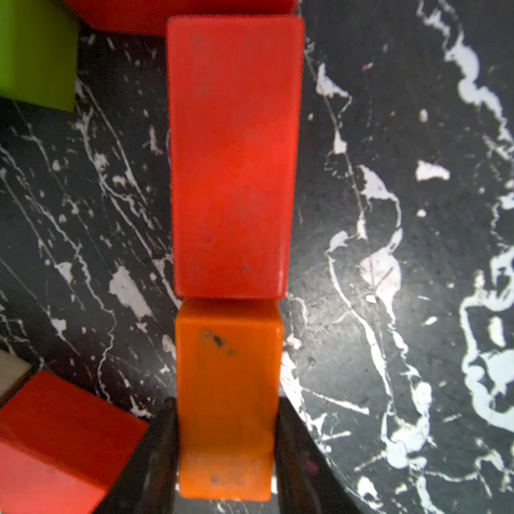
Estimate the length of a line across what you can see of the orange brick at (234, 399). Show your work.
True span ≈ 2.8 cm
Edge pixels: (178, 398), (278, 401)
Span in the image = √((278 − 178)² + (401 − 398)²) = 100 px
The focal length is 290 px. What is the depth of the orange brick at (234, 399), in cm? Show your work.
Distance = focal length × true span / span in the image = 290 × 2.8 / 100 = 8.1 cm
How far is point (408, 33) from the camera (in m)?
0.083
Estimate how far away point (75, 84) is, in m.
0.089
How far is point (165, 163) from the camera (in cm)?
9.4
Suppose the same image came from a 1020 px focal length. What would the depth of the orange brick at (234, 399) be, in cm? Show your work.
Distance = focal length × true span / span in the image = 1020 × 2.8 / 100 = 28.6 cm
